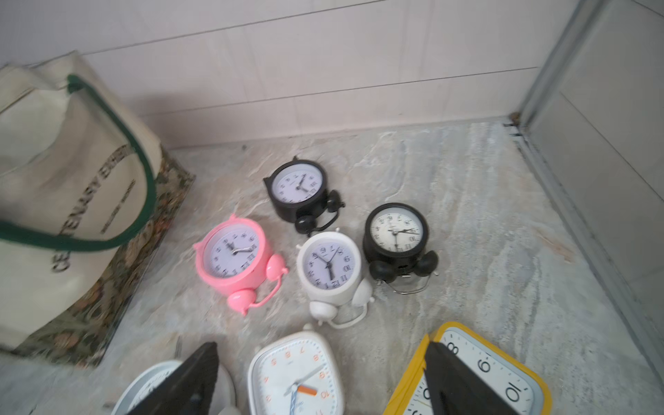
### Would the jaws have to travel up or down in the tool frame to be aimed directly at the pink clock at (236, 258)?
To aim directly at the pink clock at (236, 258), the end effector must shift, in its own frame, down.

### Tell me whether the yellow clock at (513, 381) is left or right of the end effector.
Right for the yellow clock at (513, 381).

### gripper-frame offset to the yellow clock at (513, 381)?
It's 7.5 inches to the right, 6.1 inches down and 3.1 inches forward.

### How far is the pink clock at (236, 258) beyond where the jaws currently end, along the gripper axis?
Something like 8.7 inches.

